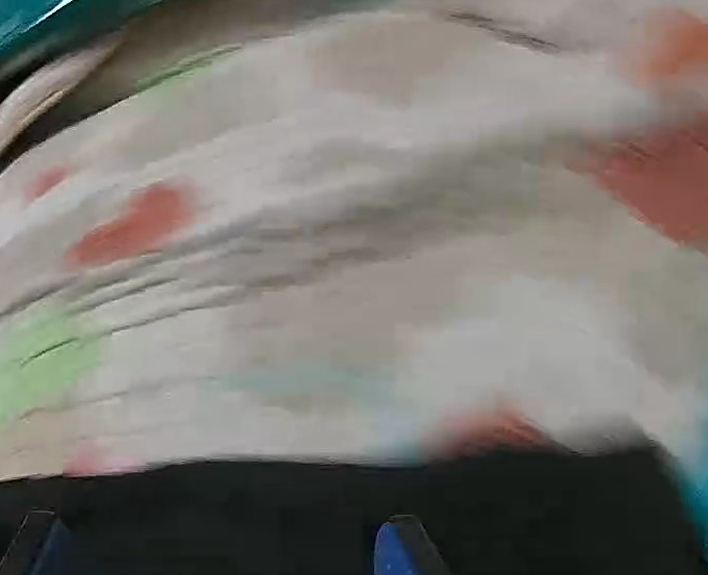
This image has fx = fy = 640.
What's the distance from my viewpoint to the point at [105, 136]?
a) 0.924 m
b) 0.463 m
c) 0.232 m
b
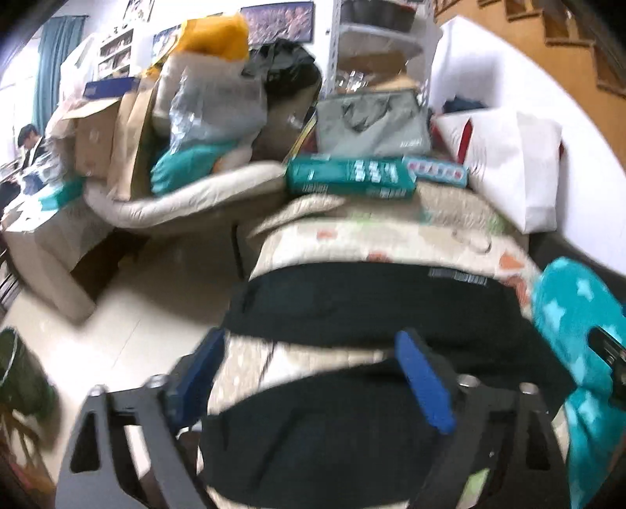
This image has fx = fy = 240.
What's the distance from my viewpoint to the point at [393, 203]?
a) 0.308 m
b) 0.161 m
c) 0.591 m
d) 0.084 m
c
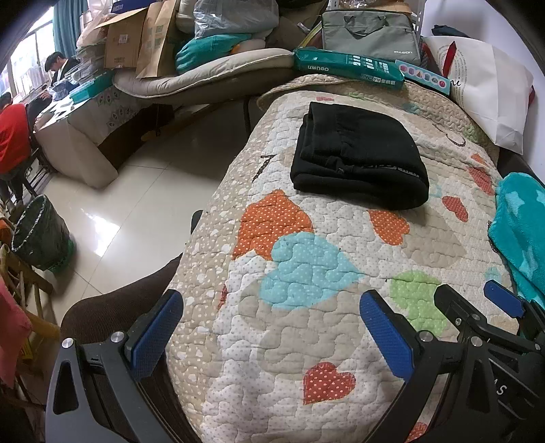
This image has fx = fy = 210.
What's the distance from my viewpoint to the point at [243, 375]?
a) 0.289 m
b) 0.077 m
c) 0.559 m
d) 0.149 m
d
